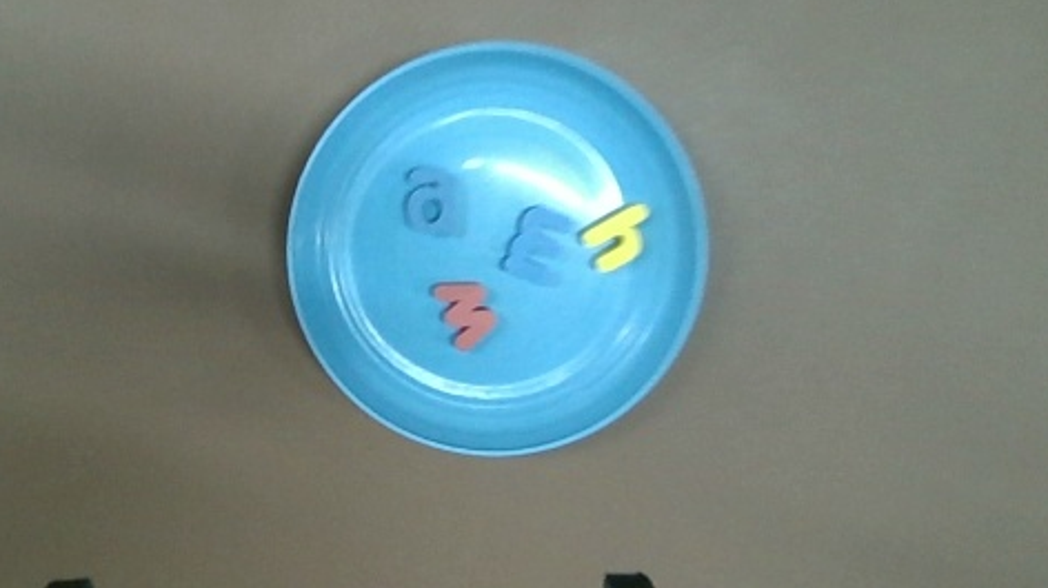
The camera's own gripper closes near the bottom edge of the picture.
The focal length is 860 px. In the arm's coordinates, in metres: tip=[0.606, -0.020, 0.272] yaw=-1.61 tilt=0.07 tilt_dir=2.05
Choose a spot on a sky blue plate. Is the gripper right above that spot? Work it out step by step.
Sky blue plate: at (496, 242)
Spot straight below the gripper: (414, 313)
Gap right in the image: about 0.041 m
Gap up in the image: about 0.036 m
Image right, in the arm's axes = (cos(yaw), sin(yaw)) = (cos(-1.61), sin(-1.61)) = (-0.039, -0.999)
Image up, in the arm's axes = (-sin(yaw), cos(yaw)) = (0.999, -0.039)
Move = gap right * image right + gap up * image up = 0.041 * (-0.039, -0.999) + 0.036 * (0.999, -0.039) = (0.034, -0.042) m
New position = tip + move = (0.606, -0.020) + (0.034, -0.042) = (0.640, -0.062) m
Length of the move = sqrt(0.034^2 + (-0.042)^2) = 0.054 m
Lined up (within 0.02 m)? 0.054 >= 0.02, so no
